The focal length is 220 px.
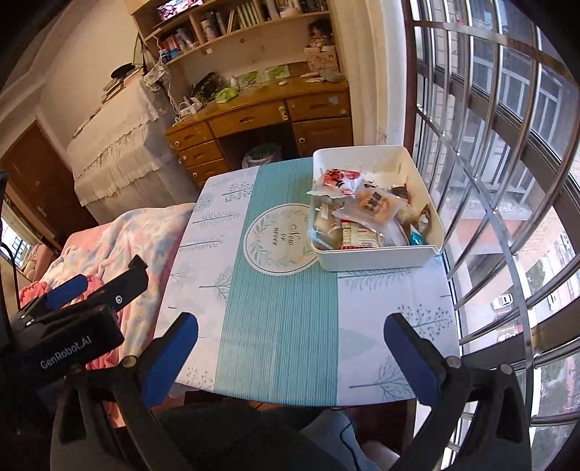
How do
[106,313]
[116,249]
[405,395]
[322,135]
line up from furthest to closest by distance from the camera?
[322,135] → [116,249] → [405,395] → [106,313]

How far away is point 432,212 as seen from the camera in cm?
36.1

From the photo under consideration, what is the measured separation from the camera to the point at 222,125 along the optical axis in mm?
1144

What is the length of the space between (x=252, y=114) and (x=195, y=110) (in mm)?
509

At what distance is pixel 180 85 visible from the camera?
1.184 metres

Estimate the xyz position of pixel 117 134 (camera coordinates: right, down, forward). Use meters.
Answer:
(-1.336, -0.889, 1.139)

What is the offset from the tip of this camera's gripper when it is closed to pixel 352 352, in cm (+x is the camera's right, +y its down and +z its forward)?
(10.5, 14.1, 21.5)

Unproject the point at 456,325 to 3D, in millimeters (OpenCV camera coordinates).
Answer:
(310, 142, 311)

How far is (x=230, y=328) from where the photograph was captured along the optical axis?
419 mm

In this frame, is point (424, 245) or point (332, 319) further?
point (332, 319)

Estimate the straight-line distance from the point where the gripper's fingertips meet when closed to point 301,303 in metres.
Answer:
0.296

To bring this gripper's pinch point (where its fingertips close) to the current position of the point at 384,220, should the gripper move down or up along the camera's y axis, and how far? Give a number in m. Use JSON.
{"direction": "up", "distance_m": 0.086}

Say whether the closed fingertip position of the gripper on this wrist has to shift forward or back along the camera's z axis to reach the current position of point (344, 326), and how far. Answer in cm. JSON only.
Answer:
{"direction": "forward", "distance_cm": 24.4}

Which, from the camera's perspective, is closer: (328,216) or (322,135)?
(328,216)

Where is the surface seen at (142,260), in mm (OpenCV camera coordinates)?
(-641, 46, 803)

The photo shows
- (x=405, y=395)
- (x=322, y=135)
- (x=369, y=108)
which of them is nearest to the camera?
(x=405, y=395)

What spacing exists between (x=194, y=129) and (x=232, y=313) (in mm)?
1250

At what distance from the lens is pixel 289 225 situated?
0.530 meters

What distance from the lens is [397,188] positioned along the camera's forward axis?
0.495 m

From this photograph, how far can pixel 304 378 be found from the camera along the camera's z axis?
1.104 ft

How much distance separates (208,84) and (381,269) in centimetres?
165.9

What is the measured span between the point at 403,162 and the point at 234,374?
629 mm

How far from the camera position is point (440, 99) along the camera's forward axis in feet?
1.699

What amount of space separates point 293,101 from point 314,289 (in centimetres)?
104.1

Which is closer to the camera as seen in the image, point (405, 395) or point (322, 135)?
point (405, 395)

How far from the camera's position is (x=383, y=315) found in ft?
1.202

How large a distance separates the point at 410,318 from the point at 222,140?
1433 millimetres
